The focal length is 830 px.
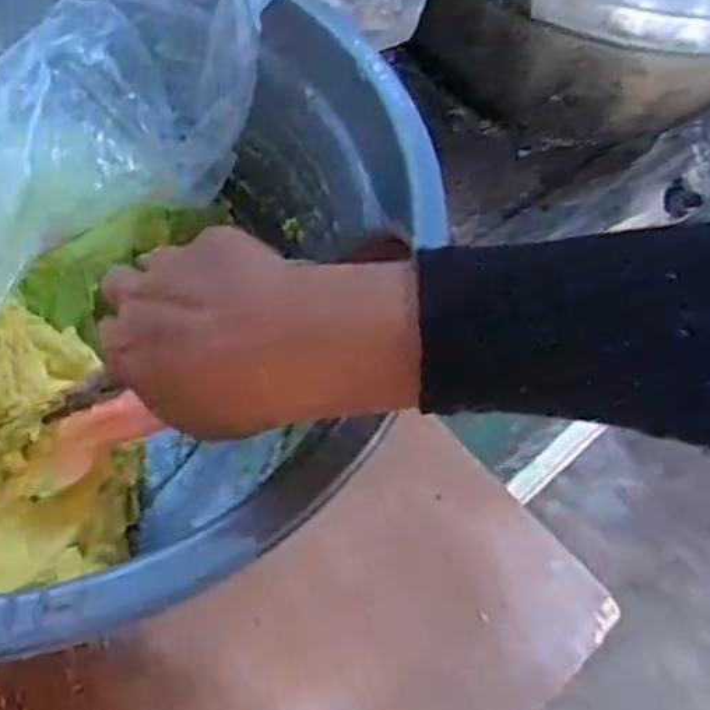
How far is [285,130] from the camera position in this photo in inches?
19.58

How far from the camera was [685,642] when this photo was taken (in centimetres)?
153.6

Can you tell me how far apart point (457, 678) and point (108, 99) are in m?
0.368

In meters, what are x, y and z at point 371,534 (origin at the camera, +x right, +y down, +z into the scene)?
(0.004, 0.097, 0.496)

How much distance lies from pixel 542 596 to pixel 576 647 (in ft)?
0.090

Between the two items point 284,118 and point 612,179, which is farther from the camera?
point 612,179

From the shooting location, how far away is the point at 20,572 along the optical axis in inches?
15.33

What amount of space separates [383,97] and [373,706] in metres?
0.303

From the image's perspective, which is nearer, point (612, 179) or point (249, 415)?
point (249, 415)

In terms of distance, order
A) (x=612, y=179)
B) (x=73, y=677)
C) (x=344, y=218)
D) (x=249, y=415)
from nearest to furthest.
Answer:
(x=249, y=415) → (x=73, y=677) → (x=344, y=218) → (x=612, y=179)

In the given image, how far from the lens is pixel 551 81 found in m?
0.786

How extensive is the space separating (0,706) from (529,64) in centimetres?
67.9

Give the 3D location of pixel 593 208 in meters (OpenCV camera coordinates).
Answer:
(0.237, -0.157, 0.910)

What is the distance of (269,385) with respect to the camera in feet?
0.925

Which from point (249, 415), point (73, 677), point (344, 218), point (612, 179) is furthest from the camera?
point (612, 179)

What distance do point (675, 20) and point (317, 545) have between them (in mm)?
578

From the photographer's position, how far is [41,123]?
17.28 inches

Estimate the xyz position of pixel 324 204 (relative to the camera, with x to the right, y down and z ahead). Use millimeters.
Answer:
(-19, -88, 481)

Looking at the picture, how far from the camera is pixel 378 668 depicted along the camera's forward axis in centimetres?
46.5

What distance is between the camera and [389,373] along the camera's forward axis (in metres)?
0.268

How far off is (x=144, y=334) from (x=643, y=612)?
55.75 inches

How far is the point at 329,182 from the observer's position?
474 millimetres
